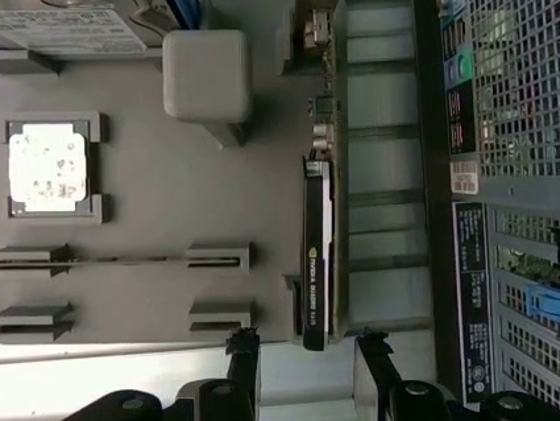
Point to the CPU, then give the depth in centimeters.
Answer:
<50, 168>, 29 cm
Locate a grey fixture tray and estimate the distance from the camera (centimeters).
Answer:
<137, 205>, 31 cm
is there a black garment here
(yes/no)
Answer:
no
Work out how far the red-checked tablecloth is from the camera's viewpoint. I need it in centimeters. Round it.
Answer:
I can't find the red-checked tablecloth in this picture.
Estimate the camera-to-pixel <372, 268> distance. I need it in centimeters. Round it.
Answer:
I'd estimate 32 cm.
